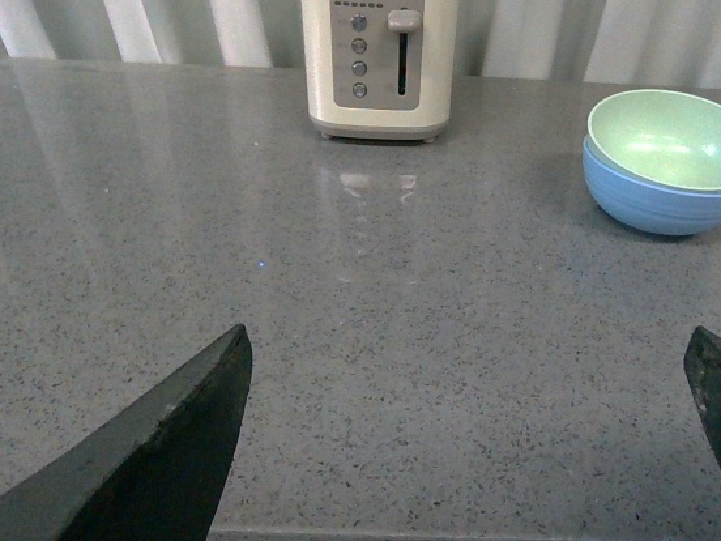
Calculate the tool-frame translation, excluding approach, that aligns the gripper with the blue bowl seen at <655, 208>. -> right 16.8 centimetres, down 10.4 centimetres
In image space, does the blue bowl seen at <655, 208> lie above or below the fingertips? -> above
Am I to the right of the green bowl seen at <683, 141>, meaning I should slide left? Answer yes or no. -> no
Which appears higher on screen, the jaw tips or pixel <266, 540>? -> the jaw tips
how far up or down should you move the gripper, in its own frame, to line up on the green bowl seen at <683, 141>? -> down 8.7 centimetres
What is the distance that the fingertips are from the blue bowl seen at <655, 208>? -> about 32.8 centimetres
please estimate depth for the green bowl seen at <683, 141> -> about 45.5 centimetres
